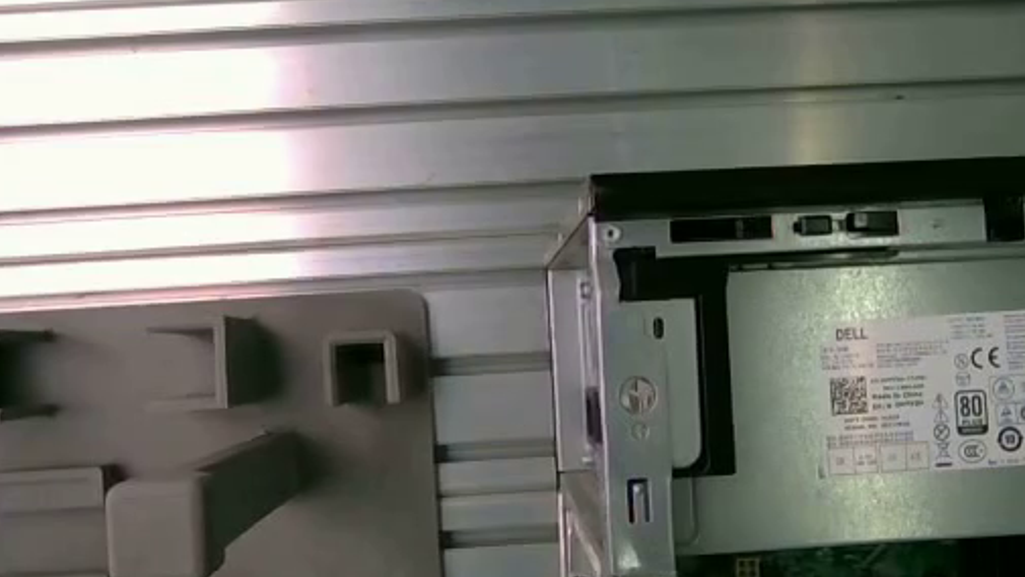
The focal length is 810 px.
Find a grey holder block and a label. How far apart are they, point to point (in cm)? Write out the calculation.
Grey holder block: pixel (171, 529), depth ≈ 22.5 cm
Label: pixel (957, 391), depth ≈ 21.9 cm
Gap in the image plane ≈ 22.1 cm
Depth gap = 22.5 - 21.9 = 0.6 cm
Total distance = √(gap in the image plane² + depth gap²) = √(22.1² + 0.6²) = 22.1 cm
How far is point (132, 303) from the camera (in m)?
0.370
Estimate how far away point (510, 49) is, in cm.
37.9
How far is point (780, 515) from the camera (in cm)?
21.6
